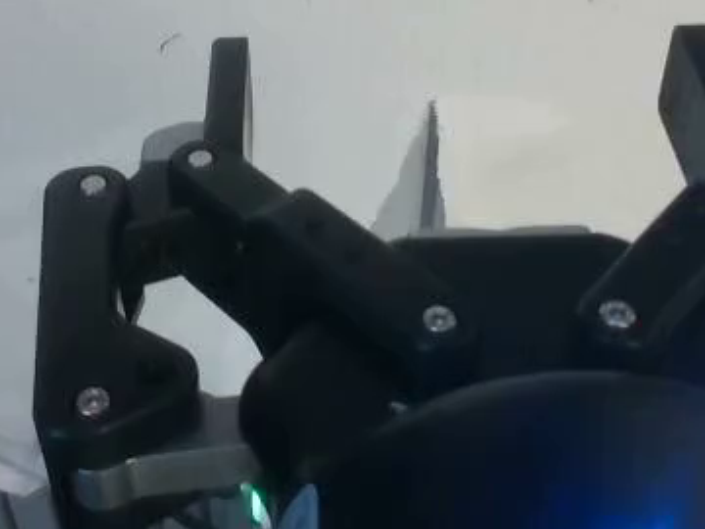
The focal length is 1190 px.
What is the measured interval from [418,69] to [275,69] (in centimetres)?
8.0

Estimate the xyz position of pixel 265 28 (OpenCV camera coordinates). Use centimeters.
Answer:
(-4.7, -12.8, 63.8)

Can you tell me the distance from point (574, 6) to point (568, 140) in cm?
9.3

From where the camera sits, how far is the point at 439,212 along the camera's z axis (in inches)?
29.10

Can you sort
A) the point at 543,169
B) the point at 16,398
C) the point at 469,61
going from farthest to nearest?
the point at 16,398
the point at 543,169
the point at 469,61

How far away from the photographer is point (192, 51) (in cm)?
64.8

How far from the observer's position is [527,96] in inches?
26.72

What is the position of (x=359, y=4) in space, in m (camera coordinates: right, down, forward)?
(0.004, -0.138, 0.630)

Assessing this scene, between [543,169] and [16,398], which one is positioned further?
[16,398]

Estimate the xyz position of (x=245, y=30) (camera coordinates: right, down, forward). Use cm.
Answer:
(-5.8, -12.7, 63.8)

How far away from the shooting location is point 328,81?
2.184ft

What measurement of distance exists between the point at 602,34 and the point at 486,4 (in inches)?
2.65

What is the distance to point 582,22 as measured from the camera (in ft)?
2.112

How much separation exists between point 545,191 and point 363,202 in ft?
0.365

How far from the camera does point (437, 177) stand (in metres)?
0.715

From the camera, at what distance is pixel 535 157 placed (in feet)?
2.335

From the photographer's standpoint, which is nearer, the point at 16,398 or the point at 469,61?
the point at 469,61

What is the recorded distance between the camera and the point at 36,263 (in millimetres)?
768

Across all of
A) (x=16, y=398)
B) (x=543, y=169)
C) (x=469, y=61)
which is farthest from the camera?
(x=16, y=398)

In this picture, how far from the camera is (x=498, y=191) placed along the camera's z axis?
72.9cm

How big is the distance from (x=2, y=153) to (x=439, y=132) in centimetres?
25.9

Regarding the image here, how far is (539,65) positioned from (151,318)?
315 millimetres
